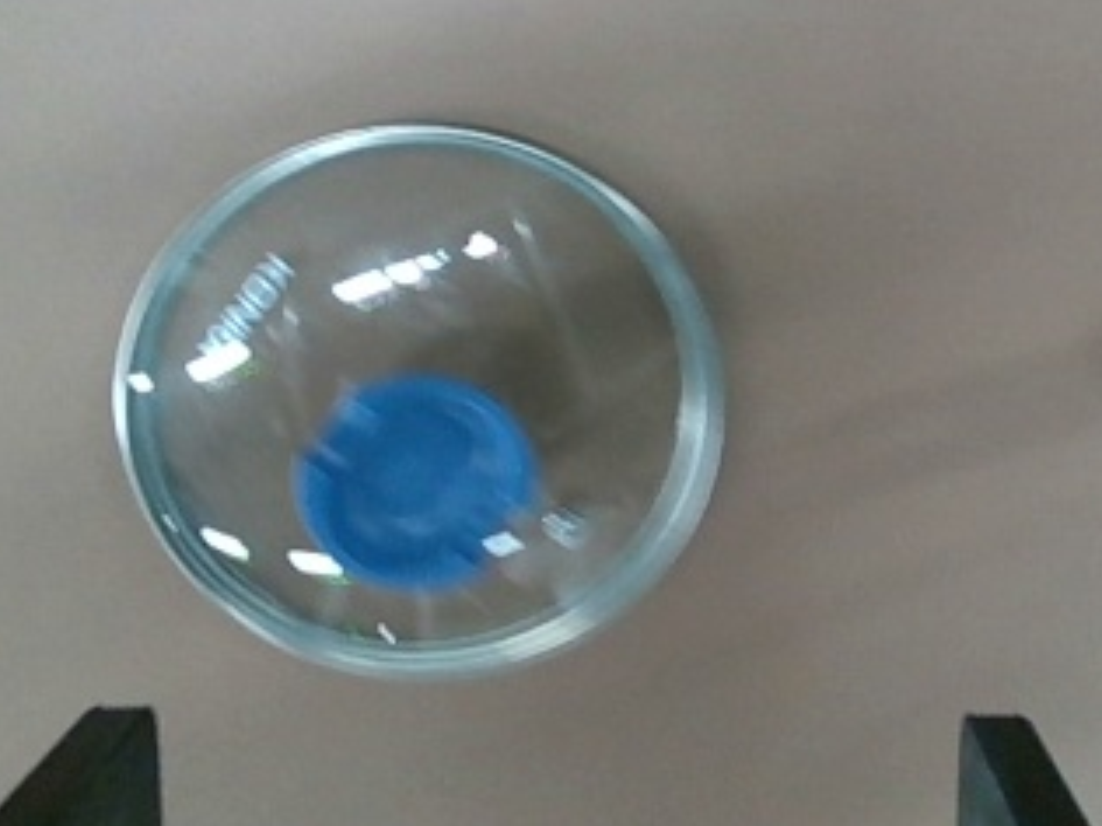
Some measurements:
Could a parallel gripper set to 7.2 cm close around the lid @ (x=421, y=397)? True or false?
Answer: False
camera to the lid @ (x=421, y=397) distance pls
I need it in cm.
Answer: 37.2 cm
